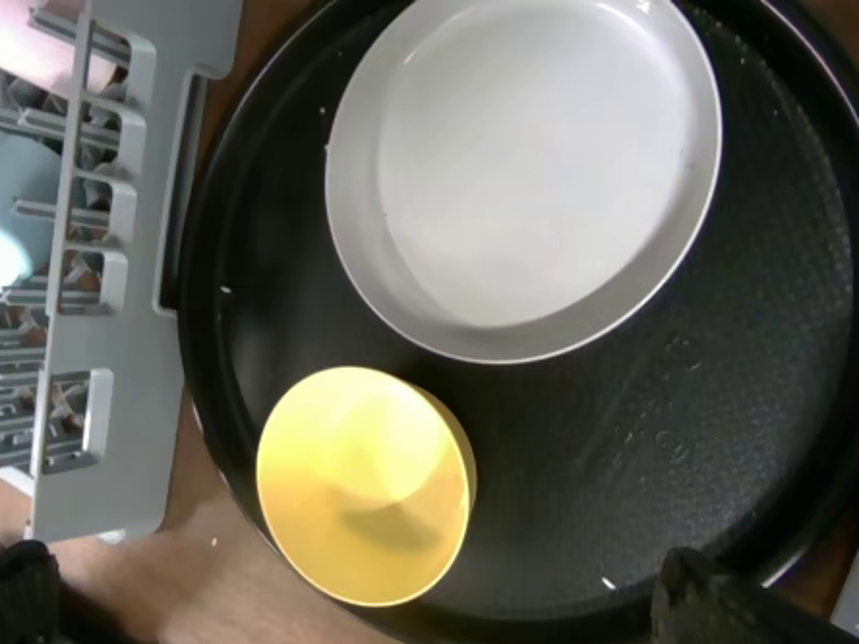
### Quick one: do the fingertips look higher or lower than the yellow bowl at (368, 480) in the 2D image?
lower

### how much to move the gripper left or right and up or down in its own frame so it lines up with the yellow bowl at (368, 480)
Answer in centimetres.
right 0.8, then down 14.8

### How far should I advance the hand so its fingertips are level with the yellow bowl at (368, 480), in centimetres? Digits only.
22.3

